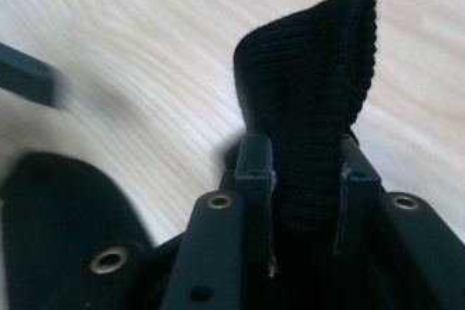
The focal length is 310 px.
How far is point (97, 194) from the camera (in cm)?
18.0
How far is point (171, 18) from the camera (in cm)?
26.2
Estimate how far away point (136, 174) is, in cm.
18.8
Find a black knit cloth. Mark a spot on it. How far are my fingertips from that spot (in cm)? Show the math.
Where the fingertips would meet: at (288, 159), depth ~ 11.2 cm
Black knit cloth: at (304, 56), depth ~ 9.6 cm
Forward = object depth - fingertip depth = 9.6 - 11.2 = -1.6 cm
Right of the fingertips ~ 0.4 cm
Down from the fingertips ~ -3.3 cm
Distance = sqrt(forward**2 + right**2 + down**2) = sqrt((-1.6)**2 + 0.4**2 + (-3.3)**2) = 3.7 cm
